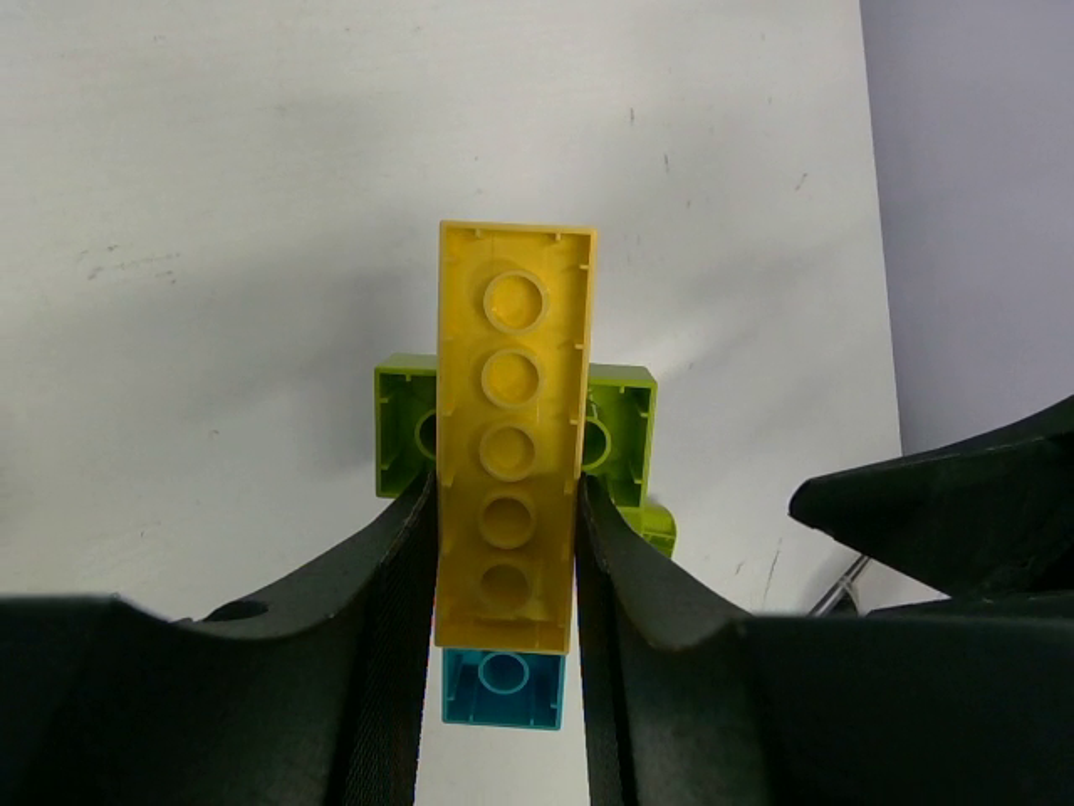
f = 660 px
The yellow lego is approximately 2.9 cm in width.
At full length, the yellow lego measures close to 8.9 cm.
